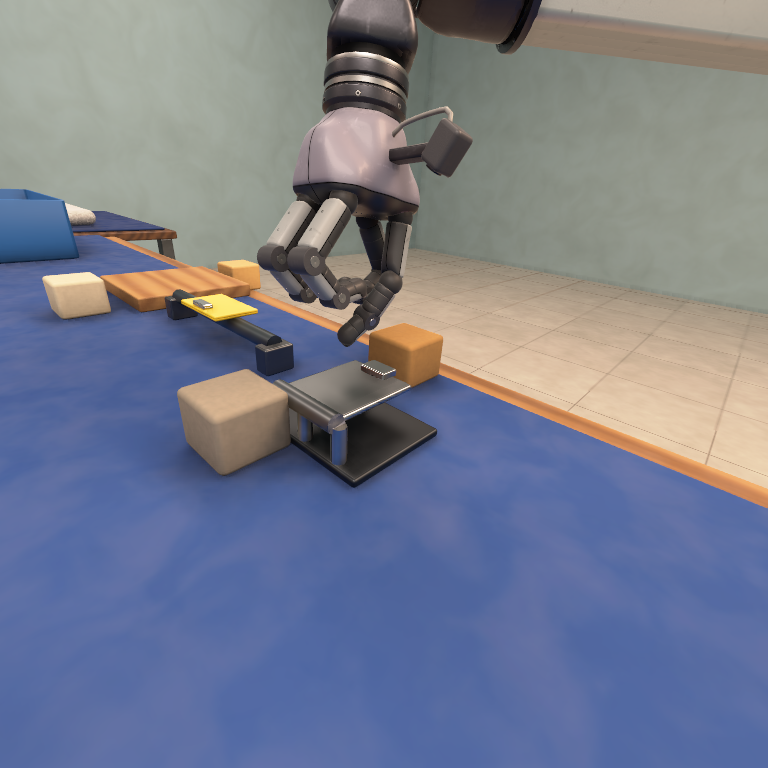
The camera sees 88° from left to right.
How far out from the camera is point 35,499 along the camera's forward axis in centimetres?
25.2

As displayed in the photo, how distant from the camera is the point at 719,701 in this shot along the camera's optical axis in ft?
0.567

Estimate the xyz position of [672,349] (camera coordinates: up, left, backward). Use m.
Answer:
(0.266, -2.228, -3.067)

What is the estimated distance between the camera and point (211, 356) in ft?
1.522

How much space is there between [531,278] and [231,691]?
5720 mm

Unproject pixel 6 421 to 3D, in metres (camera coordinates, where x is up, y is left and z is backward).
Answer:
(-0.031, 0.309, -0.325)

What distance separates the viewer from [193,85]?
3896 mm

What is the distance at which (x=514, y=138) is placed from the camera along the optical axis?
18.041 feet

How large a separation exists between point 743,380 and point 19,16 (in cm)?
576.2

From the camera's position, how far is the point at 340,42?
25.5cm

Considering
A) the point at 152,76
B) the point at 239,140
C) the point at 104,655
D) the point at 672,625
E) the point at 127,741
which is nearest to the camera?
the point at 127,741

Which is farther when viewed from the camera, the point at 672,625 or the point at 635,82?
the point at 635,82

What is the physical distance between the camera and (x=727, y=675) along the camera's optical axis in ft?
0.600

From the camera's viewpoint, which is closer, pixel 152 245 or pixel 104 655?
pixel 104 655

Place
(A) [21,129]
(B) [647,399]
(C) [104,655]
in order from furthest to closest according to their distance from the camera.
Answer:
(A) [21,129]
(B) [647,399]
(C) [104,655]

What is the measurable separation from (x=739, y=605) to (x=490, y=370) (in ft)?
7.677

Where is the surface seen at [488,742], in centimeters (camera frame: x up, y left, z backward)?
(-14.0, -4.1, -15.5)

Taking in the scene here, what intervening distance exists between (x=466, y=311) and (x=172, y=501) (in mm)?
3606

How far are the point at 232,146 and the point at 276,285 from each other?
1.691 metres

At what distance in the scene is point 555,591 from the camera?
0.216 metres

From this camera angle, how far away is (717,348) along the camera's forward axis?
3155 mm

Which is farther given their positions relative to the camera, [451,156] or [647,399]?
[647,399]

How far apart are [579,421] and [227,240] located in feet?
16.485
